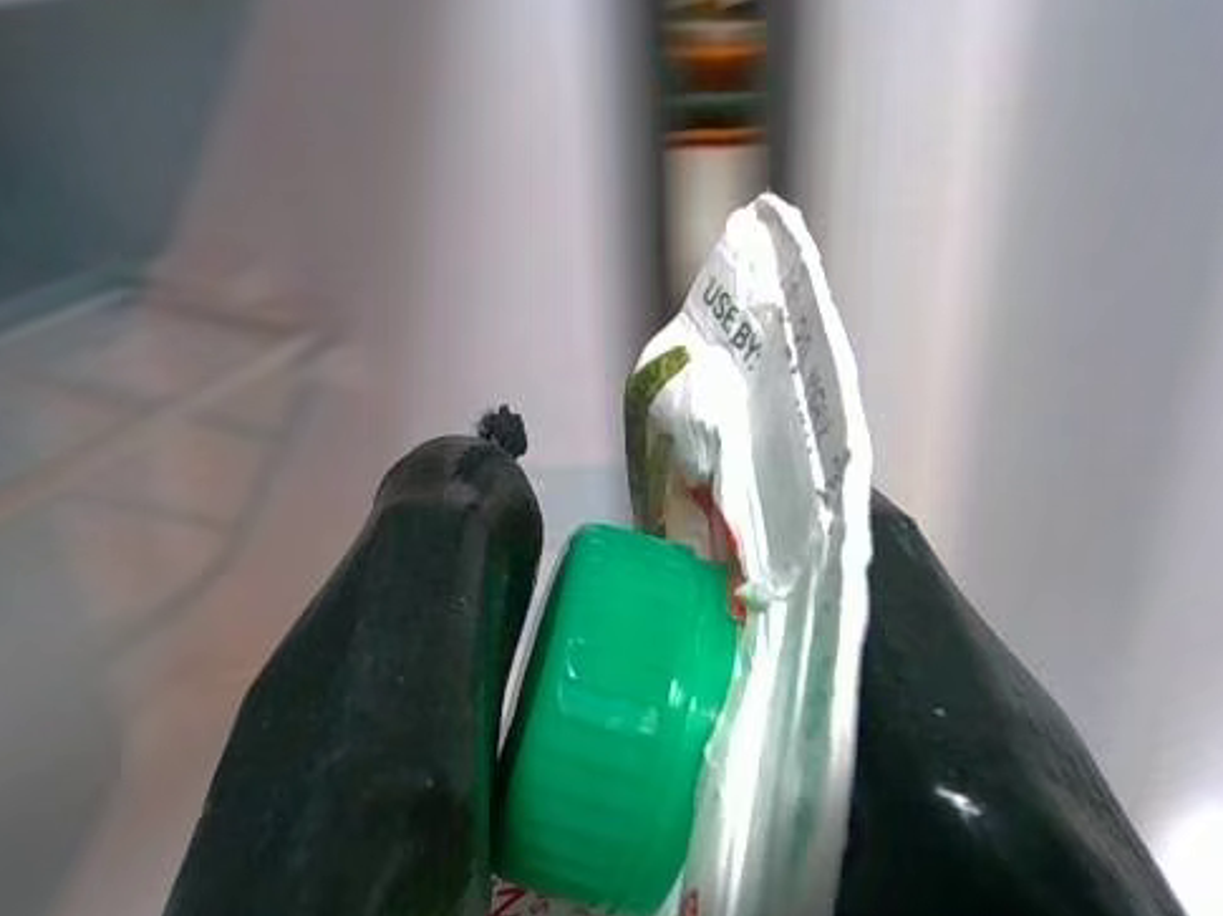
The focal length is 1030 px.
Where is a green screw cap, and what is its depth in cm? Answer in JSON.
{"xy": [629, 675], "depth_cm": 7.4}
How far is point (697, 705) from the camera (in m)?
0.07
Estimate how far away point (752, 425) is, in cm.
8.7
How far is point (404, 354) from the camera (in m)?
0.30
